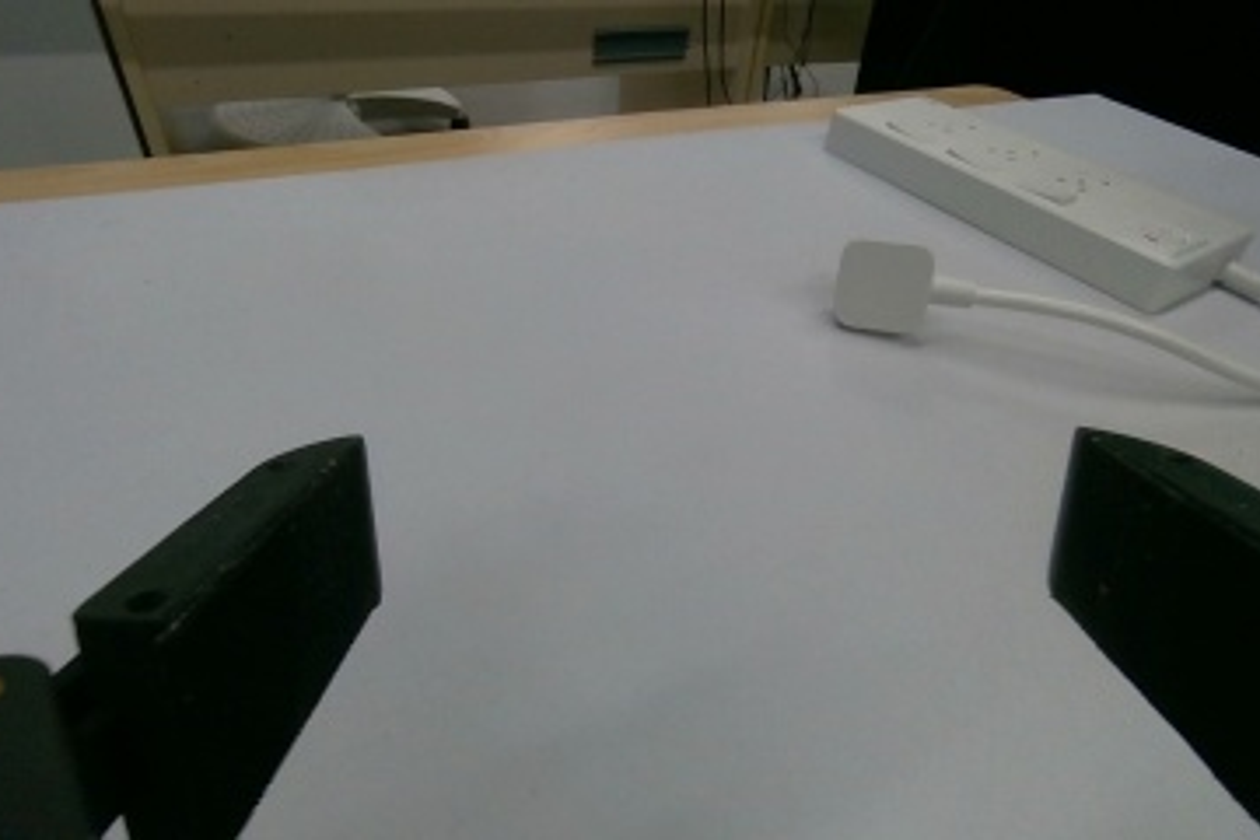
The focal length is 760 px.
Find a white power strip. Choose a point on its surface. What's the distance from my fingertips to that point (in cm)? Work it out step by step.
Where the fingertips would meet: pixel (698, 470), depth ≈ 11.4 cm
White power strip: pixel (1142, 243), depth ≈ 34.9 cm
Forward = object depth - fingertip depth = 34.9 - 11.4 = 23.5 cm
Right of the fingertips ≈ 22.6 cm
Down from the fingertips ≈ -9.0 cm
Straight-line distance = sqrt(forward^2 + right^2 + down^2) = sqrt(23.5^2 + 22.6^2 + (-9.0)^2) = 33.8 cm
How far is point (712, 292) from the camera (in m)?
0.331
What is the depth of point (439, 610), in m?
0.196
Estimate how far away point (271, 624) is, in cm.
7.3
